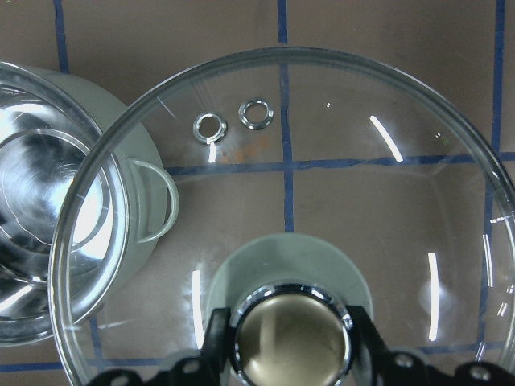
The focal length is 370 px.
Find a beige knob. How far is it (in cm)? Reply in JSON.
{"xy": [290, 341], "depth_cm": 12.7}
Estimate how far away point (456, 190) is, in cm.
40.3
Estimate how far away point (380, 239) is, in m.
0.433
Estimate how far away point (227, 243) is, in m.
0.437
